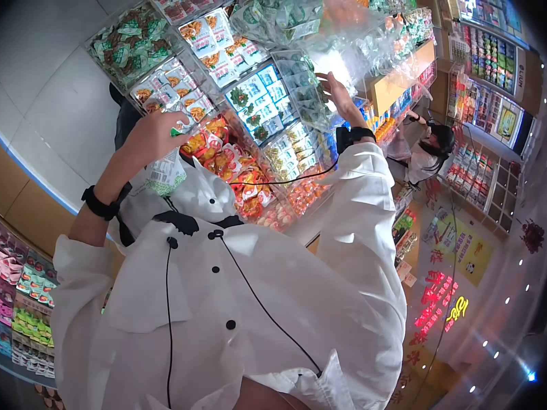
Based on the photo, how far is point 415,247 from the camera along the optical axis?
2.38m

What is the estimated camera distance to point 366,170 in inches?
14.21

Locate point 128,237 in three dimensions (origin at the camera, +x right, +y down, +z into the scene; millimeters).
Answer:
(-262, 61, 312)

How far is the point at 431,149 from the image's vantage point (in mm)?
1163

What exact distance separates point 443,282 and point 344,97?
14.360 feet

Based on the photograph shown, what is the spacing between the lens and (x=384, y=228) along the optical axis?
0.30 meters

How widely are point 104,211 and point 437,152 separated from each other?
1.71m

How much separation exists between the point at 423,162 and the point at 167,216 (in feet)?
5.46

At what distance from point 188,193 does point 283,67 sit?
1.560 ft

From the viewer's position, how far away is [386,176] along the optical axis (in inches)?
14.28

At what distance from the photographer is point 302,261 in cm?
32.2

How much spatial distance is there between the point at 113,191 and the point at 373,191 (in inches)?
17.13

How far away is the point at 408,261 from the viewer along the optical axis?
2371 mm

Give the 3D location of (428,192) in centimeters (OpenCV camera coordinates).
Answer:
(226.3, -18.3, 242.8)

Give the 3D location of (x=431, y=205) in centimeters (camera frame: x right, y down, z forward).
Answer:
(230.3, 0.9, 239.0)

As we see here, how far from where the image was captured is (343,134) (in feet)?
1.52

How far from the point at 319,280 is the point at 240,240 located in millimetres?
152

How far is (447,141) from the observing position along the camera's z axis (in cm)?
100.1
